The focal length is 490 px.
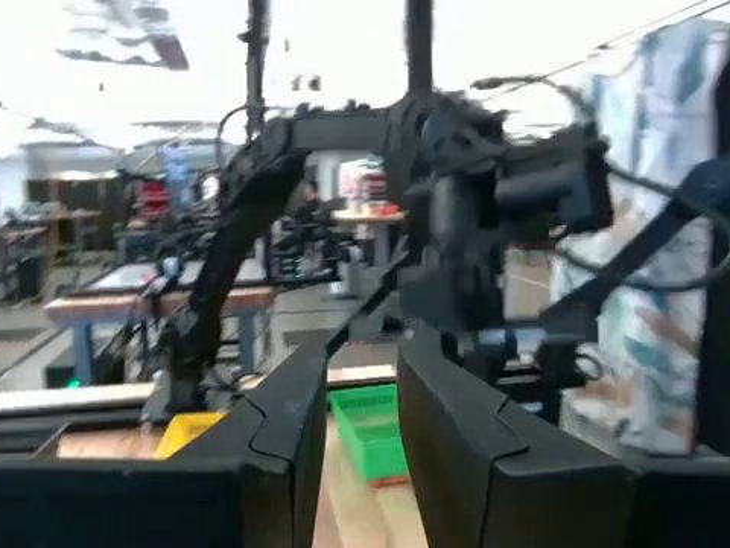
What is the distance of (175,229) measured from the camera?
5.892ft

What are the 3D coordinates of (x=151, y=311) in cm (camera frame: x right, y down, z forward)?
(-72.7, 12.7, 161.4)

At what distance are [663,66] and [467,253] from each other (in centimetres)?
183.9

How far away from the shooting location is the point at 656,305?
6.244 feet

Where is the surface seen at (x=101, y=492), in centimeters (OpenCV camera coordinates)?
(-1.8, 1.5, 3.2)

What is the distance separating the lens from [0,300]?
4.86 metres

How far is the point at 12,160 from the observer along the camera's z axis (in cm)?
458.0

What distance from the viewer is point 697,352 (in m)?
1.77

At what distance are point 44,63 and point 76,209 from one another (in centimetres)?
140.1

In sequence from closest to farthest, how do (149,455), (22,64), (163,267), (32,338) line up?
(149,455) < (163,267) < (32,338) < (22,64)

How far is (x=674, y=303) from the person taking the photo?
6.009 feet

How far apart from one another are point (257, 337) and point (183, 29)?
140.56 inches

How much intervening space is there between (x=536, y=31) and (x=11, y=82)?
471.8cm

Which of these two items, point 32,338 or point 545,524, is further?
point 32,338

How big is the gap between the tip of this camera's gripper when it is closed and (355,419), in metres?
0.60

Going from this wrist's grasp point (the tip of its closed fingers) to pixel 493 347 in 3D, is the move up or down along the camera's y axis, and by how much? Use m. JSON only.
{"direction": "down", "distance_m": 0.033}

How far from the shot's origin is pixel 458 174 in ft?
1.27

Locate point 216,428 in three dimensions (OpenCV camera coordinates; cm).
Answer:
(-2.0, 2.0, 6.3)

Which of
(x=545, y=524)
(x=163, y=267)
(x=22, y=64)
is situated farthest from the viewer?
(x=22, y=64)

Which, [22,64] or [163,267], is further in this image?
[22,64]

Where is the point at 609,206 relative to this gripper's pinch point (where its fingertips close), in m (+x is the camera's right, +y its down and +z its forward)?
(0.165, -0.066, 0.241)

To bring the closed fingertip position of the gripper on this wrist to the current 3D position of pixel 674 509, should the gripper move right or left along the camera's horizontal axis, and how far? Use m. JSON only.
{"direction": "right", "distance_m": 0.022}

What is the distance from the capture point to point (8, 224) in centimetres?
465.2

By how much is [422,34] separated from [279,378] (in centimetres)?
71.9

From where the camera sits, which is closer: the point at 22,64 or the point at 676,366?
the point at 676,366

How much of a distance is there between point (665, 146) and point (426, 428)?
202.3 cm

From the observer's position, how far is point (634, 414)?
200.6cm
